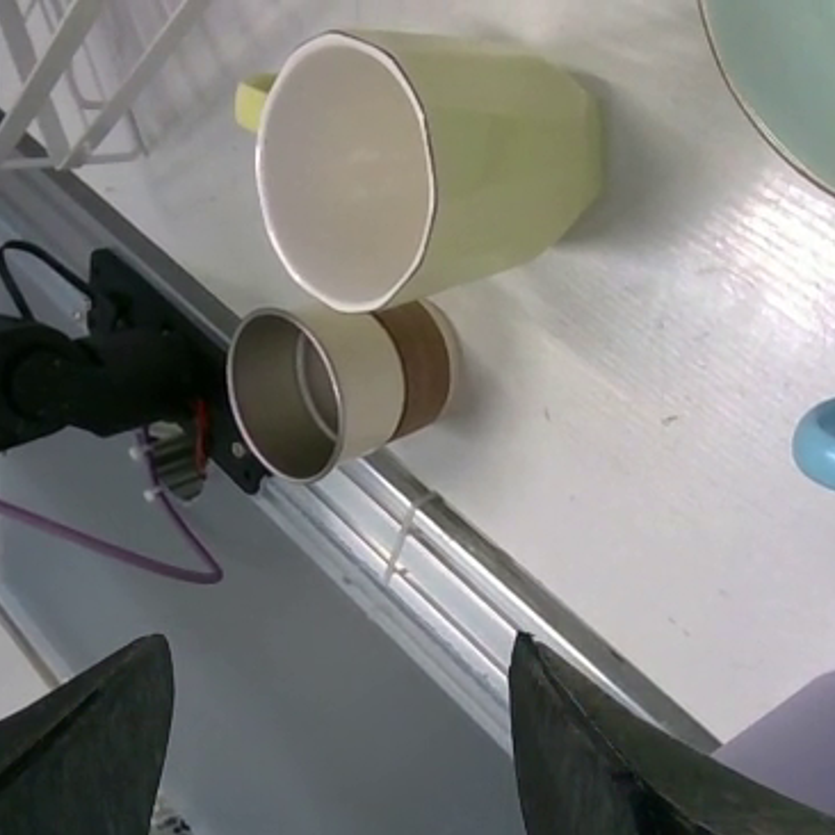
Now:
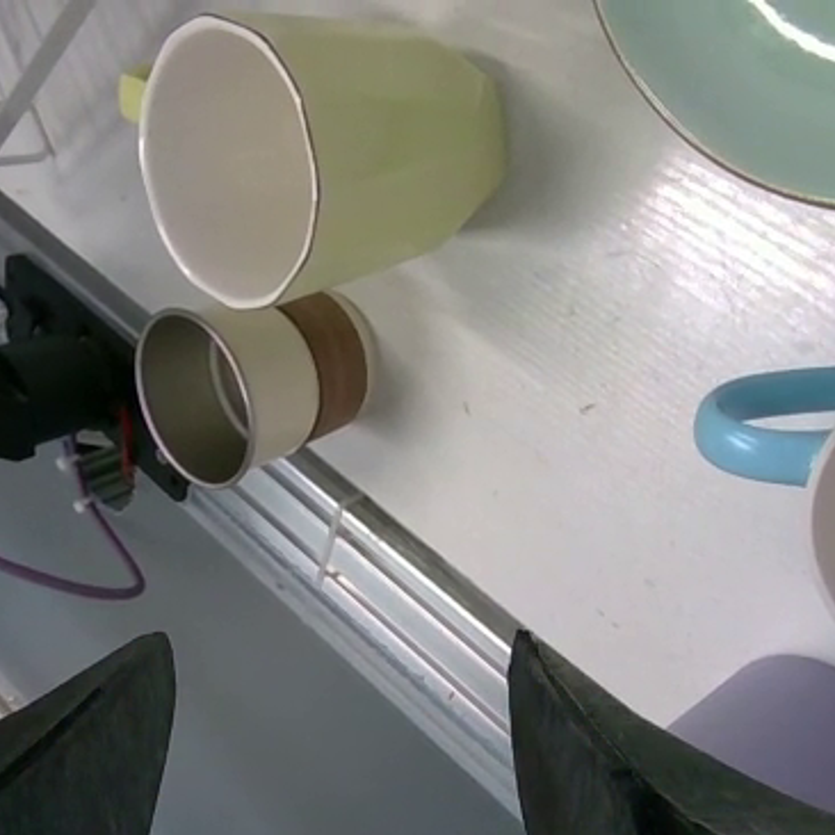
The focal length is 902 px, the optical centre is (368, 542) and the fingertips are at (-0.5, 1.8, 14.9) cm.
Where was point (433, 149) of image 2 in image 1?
[540, 164]
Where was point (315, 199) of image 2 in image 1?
[432, 210]
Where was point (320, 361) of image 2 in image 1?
[407, 365]
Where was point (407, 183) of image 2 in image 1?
[514, 197]
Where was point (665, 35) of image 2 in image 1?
[774, 60]
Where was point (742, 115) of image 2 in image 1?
out of view
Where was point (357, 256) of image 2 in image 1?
[458, 266]
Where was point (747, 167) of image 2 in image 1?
out of view
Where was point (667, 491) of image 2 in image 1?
[747, 504]
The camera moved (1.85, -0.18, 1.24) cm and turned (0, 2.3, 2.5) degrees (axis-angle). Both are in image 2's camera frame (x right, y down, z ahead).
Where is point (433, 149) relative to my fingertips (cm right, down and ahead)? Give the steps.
Match in image 1: (540, 164)
Lens distortion: small
With the camera's turn undone = (540, 164) rotated by (0, -2.3, -2.5) degrees = (486, 160)
Parallax in x = 486 − 433 = 53 px
Pixels from centre = 486 − 368 = 118 px
Depth = (focal length × move right − pixels from centre × move ahead) / parallax = (902 × 1.85 − 118 × 1.24) / 53 = (1668.7 − 146.32) / 53 = 1522.38 / 53 = 28.7 cm
Right of the camera = (x − centre x) × depth / focal length = (433 − 368) × 28.7 / 902 = 2.1 cm
Down from the camera = (y − centre y) × depth / focal length = (149 − 542) × 28.7 / 902 = -12.5 cm
Offset = (right, down, depth) − fingertips = (2.1, -12.5, 28.7) − (-0.5, 1.8, 14.9) = (2.6, -14.3, 13.8) cm
Is that point where the fingertips would close? no
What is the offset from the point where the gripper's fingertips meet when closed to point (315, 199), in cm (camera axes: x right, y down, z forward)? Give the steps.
Match in image 1: (432, 210)
Lens distortion: small
With the camera's turn undone = (432, 210) rotated by (0, -2.3, -2.5) degrees = (381, 209)
Parallax in x = 381 − 315 = 66 px
Pixels from centre = 381 − 368 = 13 px
Depth = (focal length × move right − pixels from centre × move ahead) / parallax = (902 × 1.85 − 13 × 1.24) / 66 = (1668.7 − 16.12) / 66 = 1652.58 / 66 = 25.0 cm
Right of the camera = (x − centre x) × depth / focal length = (315 − 368) × 25.0 / 902 = -1.5 cm
Down from the camera = (y − centre y) × depth / focal length = (199 − 542) × 25.0 / 902 = -9.5 cm
Offset = (right, down, depth) − fingertips = (-1.5, -9.5, 25.0) − (-0.5, 1.8, 14.9) = (-1.0, -11.3, 10.1) cm
Is that point where the fingertips would close? no
